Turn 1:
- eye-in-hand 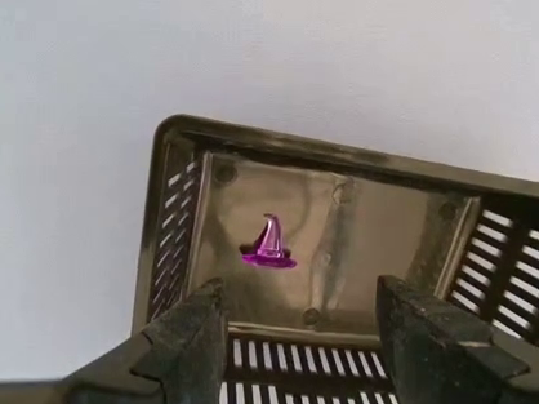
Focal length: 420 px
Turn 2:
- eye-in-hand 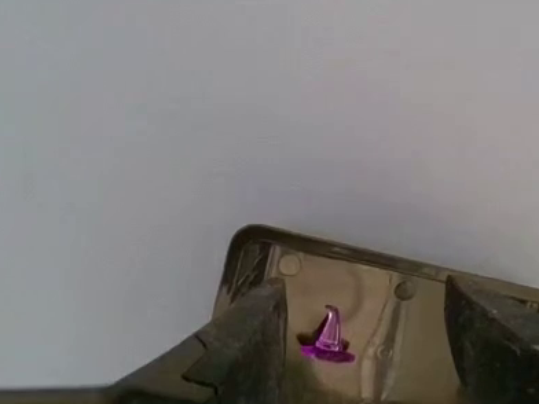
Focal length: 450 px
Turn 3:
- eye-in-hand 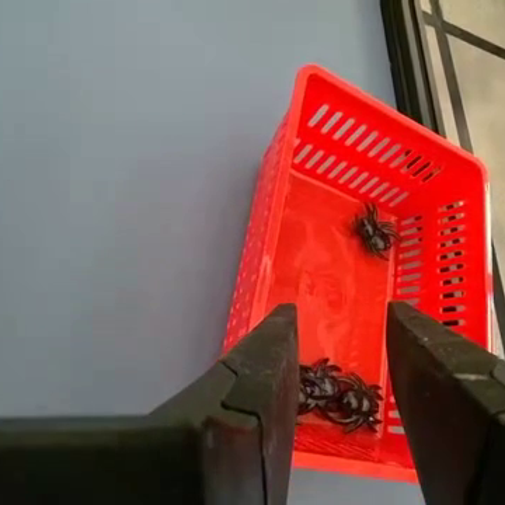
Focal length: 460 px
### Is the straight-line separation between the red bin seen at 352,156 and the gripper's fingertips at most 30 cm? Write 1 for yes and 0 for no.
1

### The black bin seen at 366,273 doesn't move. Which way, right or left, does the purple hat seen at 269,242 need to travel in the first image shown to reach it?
right

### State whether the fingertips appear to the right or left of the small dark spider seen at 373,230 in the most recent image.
left

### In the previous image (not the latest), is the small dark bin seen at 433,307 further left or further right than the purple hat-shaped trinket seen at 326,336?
right

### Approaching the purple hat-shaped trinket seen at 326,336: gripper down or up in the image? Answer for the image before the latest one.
down

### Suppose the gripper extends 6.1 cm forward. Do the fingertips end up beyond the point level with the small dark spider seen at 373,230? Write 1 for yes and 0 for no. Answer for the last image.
0

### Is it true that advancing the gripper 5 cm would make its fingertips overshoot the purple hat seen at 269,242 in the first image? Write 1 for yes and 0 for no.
0

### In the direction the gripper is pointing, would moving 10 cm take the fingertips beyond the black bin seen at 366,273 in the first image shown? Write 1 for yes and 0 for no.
1

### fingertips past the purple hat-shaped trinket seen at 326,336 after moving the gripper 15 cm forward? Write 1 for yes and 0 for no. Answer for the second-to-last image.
1

